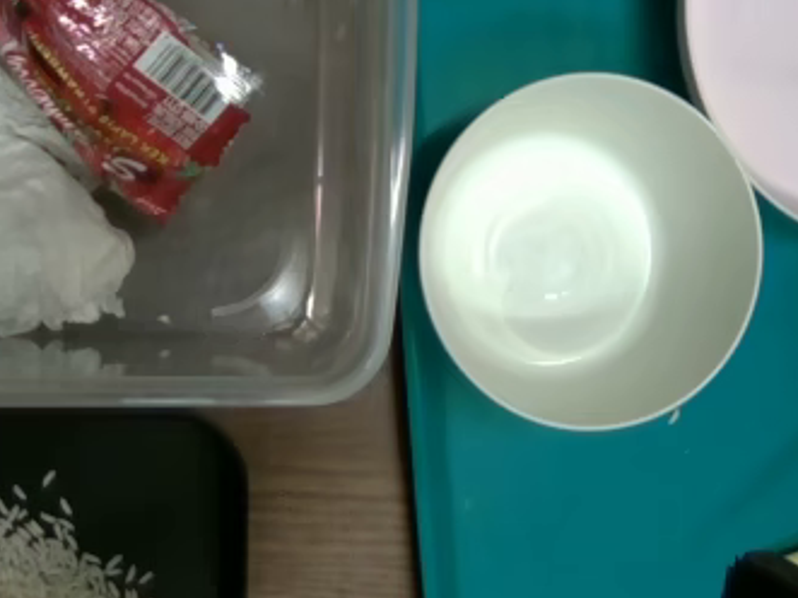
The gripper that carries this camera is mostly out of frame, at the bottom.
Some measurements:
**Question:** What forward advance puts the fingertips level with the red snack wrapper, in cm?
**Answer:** 19.5 cm

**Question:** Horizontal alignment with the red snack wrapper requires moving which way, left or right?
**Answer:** left

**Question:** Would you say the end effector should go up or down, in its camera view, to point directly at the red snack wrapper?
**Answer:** up

